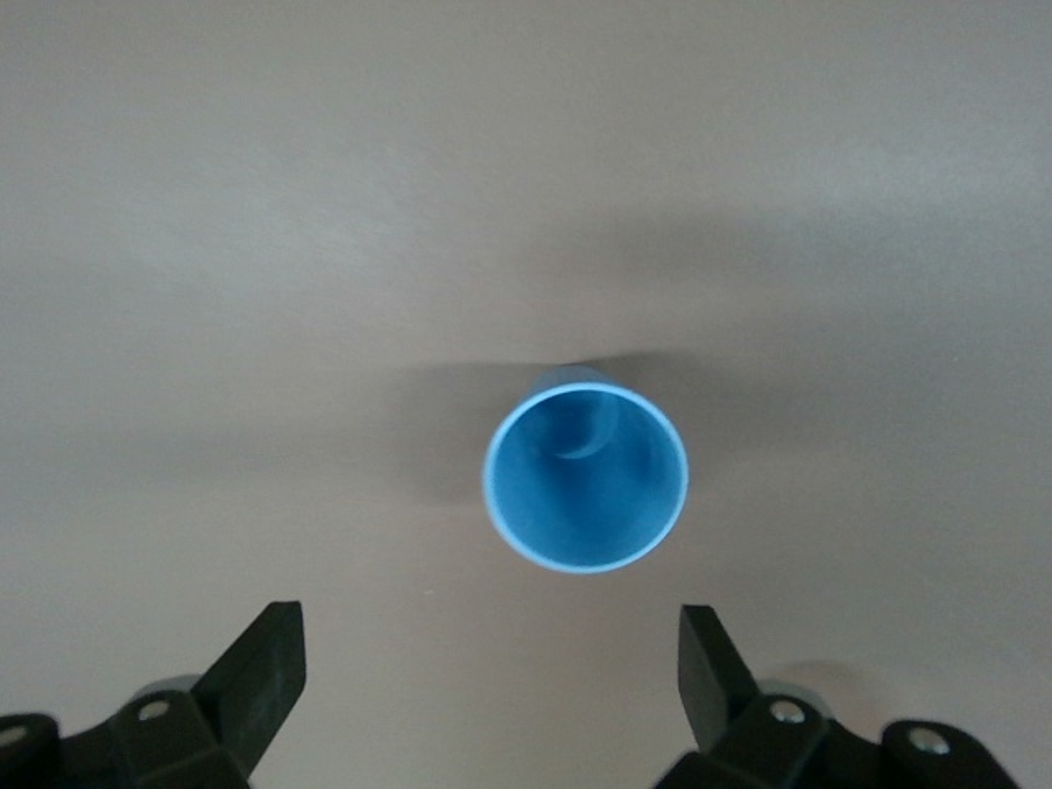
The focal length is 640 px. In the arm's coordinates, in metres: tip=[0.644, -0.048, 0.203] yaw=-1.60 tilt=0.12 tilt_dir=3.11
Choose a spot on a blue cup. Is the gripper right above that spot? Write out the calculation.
Blue cup: pixel (585, 461)
Where the gripper would land: (507, 486)
Gap right in the image ≈ 0.040 m
Gap up in the image ≈ -0.015 m, ignoring height (the point only appears above the landing spot because of the viewpoint)
Image right, in the arm's axes = (cos(yaw), sin(yaw)) = (cos(-1.60), sin(-1.60)) = (-0.029, -1.000)
Image up, in the arm's axes = (-sin(yaw), cos(yaw)) = (1.000, -0.029)
Move = gap right * image right + gap up * image up = 0.040 * (-0.029, -1.000) + (-0.015) * (1.000, -0.029) = (-0.016, -0.040) m
Goal = tip + move = (0.644, -0.048) + (-0.016, -0.040) = (0.628, -0.088) m
Length of the move = sqrt((-0.016)^2 + (-0.040)^2) = 0.043 m
Lined up (within 0.02 m)? 0.043 >= 0.02, so no
